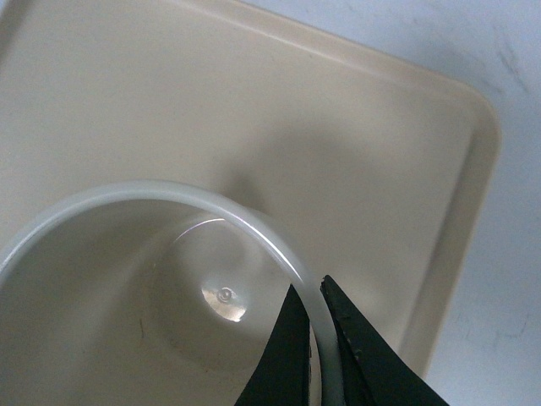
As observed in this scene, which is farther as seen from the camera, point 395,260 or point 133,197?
point 395,260

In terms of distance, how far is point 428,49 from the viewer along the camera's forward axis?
209mm

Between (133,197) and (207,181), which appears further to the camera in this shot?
(207,181)

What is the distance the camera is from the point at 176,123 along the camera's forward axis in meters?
0.20

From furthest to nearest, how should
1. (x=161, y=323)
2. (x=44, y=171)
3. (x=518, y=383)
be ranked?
(x=44, y=171) > (x=518, y=383) > (x=161, y=323)

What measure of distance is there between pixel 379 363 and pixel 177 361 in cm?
11.6

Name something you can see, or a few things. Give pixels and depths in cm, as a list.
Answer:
- plate (337,111): 20.3 cm

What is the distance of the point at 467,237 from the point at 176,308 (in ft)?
0.54

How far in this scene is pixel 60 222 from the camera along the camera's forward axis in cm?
7.8

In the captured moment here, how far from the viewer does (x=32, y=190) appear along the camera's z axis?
204mm

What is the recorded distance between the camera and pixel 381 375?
0.210 feet

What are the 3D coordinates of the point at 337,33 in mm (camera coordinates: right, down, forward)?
(42, -109, 210)

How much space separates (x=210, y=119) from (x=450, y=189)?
0.487ft

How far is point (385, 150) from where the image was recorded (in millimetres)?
200

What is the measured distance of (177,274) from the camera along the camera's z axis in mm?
167

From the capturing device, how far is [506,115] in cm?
20.2

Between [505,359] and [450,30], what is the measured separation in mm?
198

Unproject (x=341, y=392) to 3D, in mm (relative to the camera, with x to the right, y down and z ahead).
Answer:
(14, 37, 66)
